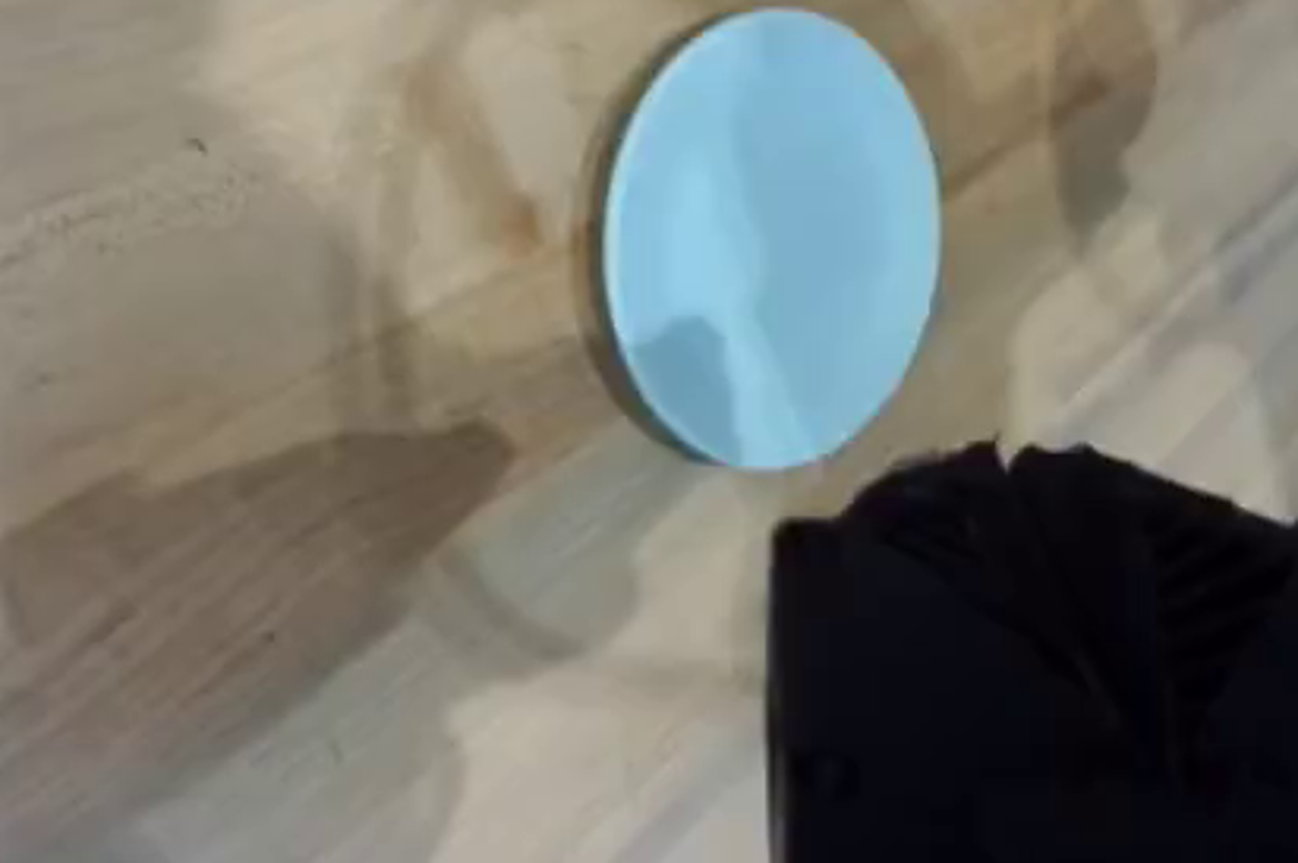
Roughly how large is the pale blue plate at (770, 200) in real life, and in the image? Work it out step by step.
Real span ≈ 11.6 cm
Edge pixels: (753, 468), (791, 10)
Span in pixels = √((791 − 753)² + (468 − 10)²) = 460 px
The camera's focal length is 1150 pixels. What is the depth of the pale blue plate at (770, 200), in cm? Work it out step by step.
Distance = focal length × real span / span in pixels = 1150 × 11.6 / 460 = 29.0 cm
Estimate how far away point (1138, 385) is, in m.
0.43
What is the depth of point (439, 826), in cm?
25.8
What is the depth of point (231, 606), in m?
0.22
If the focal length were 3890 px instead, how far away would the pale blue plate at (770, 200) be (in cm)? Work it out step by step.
Distance = focal length × real span / span in pixels = 3890 × 11.6 / 460 = 98.1 cm
